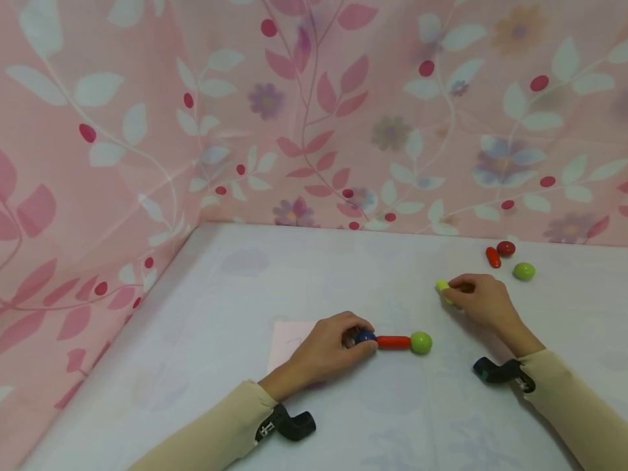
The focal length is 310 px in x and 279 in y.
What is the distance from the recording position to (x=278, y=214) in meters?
0.71

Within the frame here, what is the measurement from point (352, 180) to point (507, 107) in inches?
11.80

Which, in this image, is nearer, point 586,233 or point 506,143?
point 506,143

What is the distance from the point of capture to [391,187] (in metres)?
0.62

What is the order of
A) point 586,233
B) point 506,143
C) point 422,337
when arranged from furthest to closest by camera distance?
point 586,233
point 506,143
point 422,337

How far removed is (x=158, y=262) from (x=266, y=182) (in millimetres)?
277

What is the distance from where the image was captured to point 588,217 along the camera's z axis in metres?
0.57

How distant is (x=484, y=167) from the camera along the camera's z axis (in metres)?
0.55

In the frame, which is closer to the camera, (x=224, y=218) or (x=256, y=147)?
(x=256, y=147)

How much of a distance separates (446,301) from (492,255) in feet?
0.56

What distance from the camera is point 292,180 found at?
640 mm

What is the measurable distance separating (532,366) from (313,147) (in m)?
0.49

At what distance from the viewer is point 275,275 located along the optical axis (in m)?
0.61

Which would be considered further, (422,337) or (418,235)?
(418,235)

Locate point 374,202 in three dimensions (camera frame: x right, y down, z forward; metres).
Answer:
(0.132, -0.078, 0.650)

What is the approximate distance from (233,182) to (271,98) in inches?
8.52

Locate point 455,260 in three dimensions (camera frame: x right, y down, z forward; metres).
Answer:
(0.295, 0.056, 0.616)

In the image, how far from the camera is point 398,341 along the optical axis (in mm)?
467

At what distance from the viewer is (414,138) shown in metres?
0.54

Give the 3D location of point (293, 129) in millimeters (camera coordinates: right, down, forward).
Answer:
(-35, -205, 535)

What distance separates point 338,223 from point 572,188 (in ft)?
1.51

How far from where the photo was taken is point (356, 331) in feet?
1.60

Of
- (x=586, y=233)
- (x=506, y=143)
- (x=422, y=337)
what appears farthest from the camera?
(x=586, y=233)
